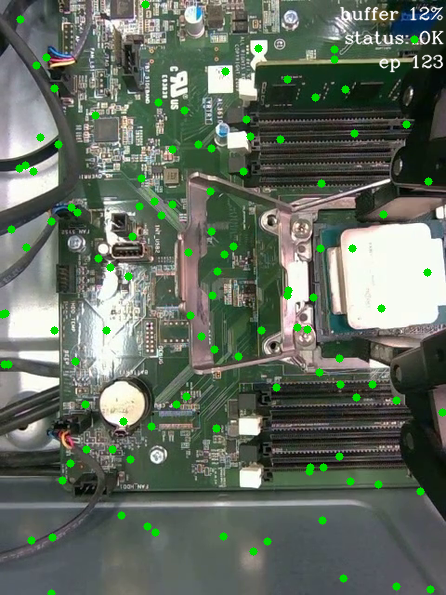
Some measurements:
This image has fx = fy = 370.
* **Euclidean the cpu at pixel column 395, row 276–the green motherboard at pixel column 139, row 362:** 5in.
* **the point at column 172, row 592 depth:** 4in.
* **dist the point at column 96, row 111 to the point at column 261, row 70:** 3in.
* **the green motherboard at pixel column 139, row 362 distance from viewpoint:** 7in.
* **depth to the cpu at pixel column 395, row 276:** 6in.
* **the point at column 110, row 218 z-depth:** 7in.
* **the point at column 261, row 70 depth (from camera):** 5in.
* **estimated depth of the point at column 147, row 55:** 7in.
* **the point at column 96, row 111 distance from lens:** 7in.
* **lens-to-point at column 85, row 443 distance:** 6in.
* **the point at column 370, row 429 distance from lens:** 6in.
